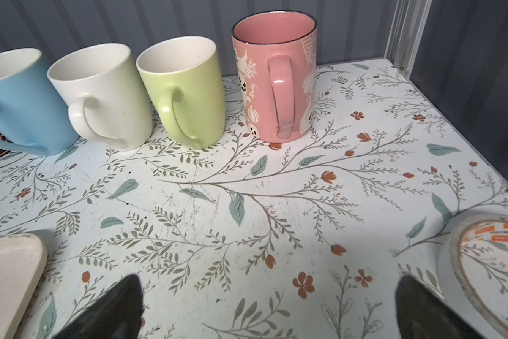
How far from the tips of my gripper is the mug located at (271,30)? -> 25.6 cm
